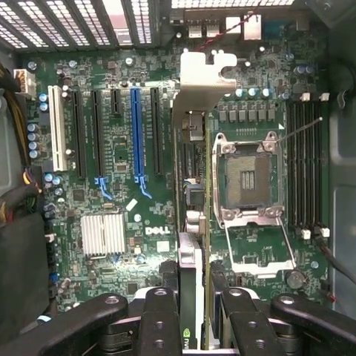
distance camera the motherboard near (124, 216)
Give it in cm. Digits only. 31.3
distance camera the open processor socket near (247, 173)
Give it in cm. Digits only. 31.5
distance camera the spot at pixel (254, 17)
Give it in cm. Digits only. 28.0
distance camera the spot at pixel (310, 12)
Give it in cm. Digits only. 28.1
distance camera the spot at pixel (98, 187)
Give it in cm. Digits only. 31.0
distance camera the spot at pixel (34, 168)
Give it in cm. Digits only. 29.2
